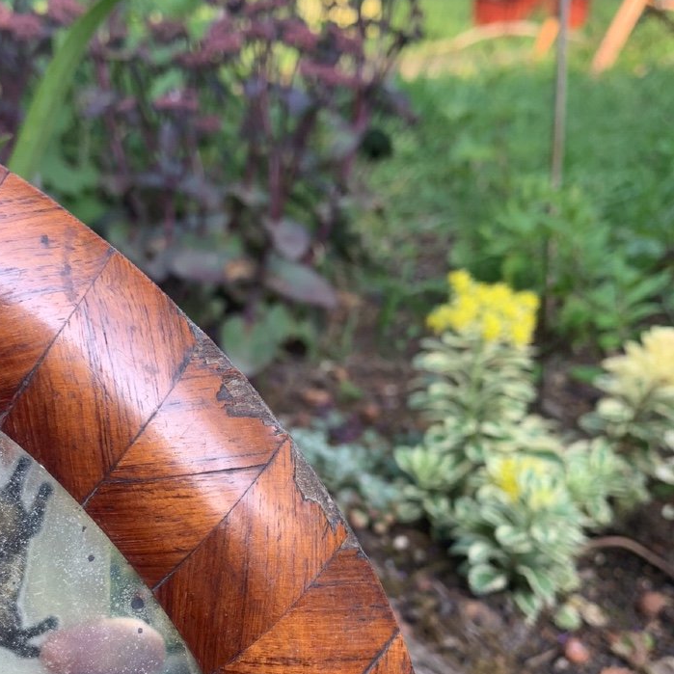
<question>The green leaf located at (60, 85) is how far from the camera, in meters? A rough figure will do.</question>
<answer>Roughly 0.66 m.</answer>
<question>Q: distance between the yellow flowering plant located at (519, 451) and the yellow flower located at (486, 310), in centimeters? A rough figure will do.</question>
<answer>Somewhere around 10 cm.</answer>
